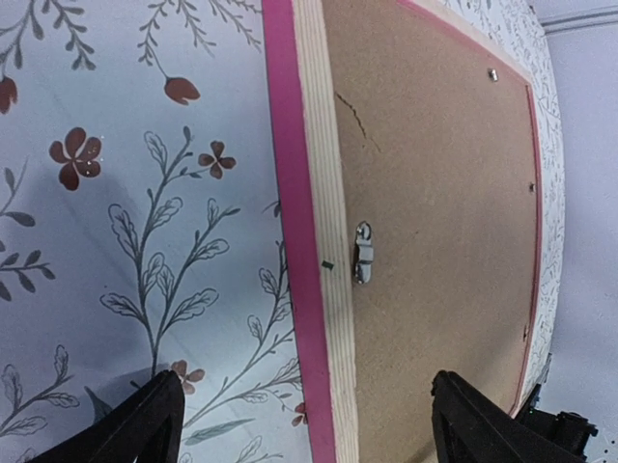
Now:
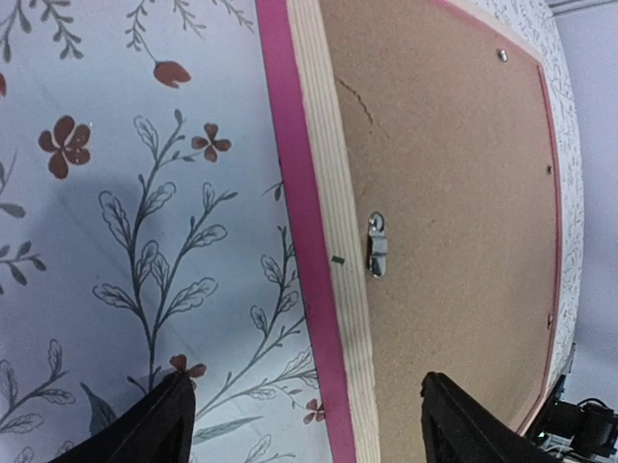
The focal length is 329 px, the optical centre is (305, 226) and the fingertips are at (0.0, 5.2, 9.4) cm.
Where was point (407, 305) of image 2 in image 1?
[388, 311]
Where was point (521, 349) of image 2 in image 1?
[497, 359]
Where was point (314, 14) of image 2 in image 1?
[318, 30]
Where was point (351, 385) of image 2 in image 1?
[334, 385]
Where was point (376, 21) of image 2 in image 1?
[375, 39]
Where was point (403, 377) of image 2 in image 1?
[382, 380]
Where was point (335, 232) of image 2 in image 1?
[326, 239]
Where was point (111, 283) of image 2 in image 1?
[118, 292]
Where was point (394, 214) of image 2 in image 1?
[381, 224]
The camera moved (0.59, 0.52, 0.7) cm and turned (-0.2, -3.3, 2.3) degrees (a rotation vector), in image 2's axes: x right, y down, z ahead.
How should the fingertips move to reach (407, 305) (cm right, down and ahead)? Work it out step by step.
In image 1: (388, 311)
Lens distortion: small
Corrected for the turn = (388, 311) rotated by (0.2, 3.3, -2.3) degrees = (412, 307)
Parallax in x = 412 − 407 = 5 px, too small to triangulate
Depth ≈ 13.5 cm
Right of the camera ≈ 4.4 cm
Down from the camera ≈ 3.4 cm
Offset = (right, down, depth) − fingertips = (4.4, 3.4, 13.5) − (0.0, 5.2, 9.4) = (4.4, -1.8, 4.1) cm
Between the fingers? no
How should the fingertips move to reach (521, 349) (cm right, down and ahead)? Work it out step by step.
In image 1: (497, 359)
Lens distortion: too large to triangulate
Depth ≈ 23.9 cm
Right of the camera ≈ 19.5 cm
Down from the camera ≈ 11.1 cm
Offset = (right, down, depth) − fingertips = (19.5, 11.1, 23.9) − (0.0, 5.2, 9.4) = (19.5, 5.9, 14.5) cm
Between the fingers? no
